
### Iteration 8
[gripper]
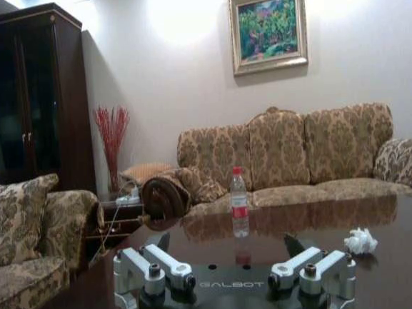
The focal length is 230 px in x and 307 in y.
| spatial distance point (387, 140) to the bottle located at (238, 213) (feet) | 5.8 |
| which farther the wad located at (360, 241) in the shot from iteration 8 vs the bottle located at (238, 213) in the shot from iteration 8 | bottle |

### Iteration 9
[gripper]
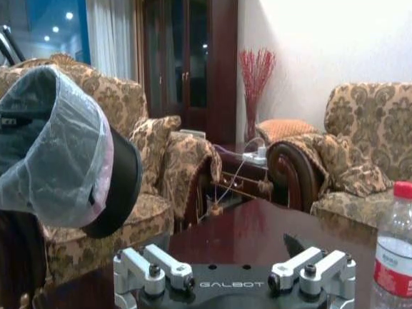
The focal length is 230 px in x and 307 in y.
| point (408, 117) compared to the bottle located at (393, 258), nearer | bottle located at (393, 258) |
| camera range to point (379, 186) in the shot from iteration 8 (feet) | 5.0 |
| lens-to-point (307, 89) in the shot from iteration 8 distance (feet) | 7.8 |
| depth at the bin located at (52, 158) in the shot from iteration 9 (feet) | 1.4 |
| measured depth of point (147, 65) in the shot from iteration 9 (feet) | 11.5 |
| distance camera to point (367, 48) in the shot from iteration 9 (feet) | 5.8 |
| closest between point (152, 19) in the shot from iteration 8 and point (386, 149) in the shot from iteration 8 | point (386, 149) in the shot from iteration 8 |
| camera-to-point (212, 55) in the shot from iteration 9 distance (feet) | 8.1 |
